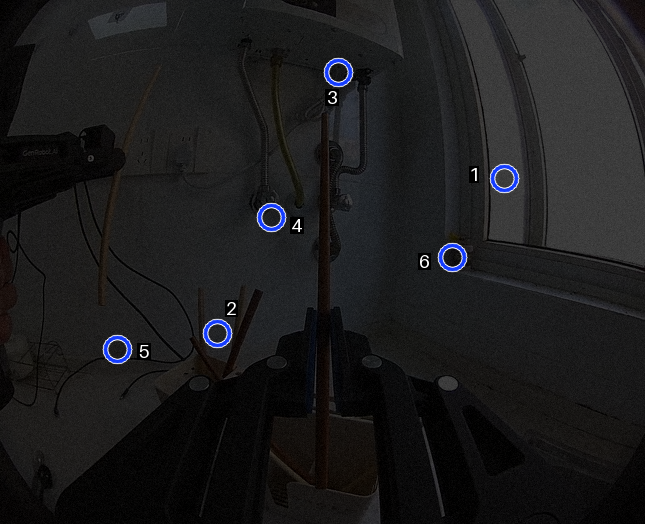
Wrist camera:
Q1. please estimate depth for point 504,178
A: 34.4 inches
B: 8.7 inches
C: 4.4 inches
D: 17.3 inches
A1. D

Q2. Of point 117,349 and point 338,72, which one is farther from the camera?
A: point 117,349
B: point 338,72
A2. B

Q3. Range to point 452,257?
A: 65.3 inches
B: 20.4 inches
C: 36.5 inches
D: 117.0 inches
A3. B

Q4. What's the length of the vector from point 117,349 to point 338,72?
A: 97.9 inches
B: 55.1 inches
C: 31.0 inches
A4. C

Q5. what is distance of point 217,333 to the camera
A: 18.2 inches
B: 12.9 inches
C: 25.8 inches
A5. A

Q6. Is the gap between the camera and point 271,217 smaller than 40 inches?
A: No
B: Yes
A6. B

